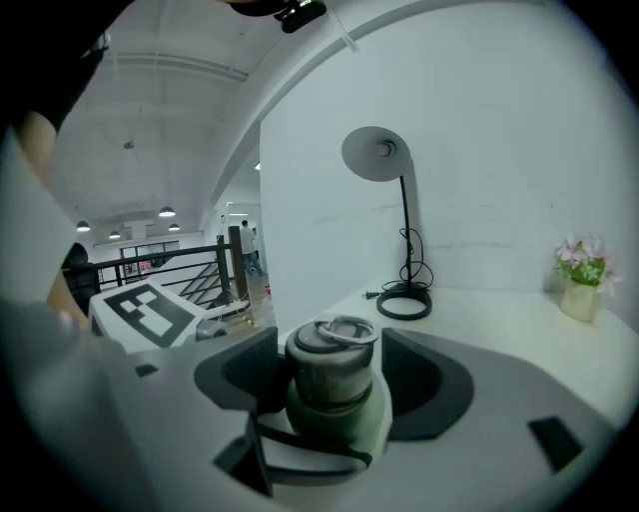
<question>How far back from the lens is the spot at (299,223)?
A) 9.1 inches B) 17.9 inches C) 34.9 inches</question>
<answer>C) 34.9 inches</answer>
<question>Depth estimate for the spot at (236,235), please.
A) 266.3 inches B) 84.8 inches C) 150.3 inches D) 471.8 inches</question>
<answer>B) 84.8 inches</answer>
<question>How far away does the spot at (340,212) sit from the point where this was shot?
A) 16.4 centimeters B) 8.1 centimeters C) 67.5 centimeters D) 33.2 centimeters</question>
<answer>C) 67.5 centimeters</answer>
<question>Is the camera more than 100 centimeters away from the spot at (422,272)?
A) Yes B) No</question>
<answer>B) No</answer>
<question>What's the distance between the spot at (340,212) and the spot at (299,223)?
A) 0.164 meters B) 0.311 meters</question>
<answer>B) 0.311 meters</answer>
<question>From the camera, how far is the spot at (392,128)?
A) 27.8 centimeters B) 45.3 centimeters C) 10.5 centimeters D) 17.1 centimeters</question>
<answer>B) 45.3 centimeters</answer>
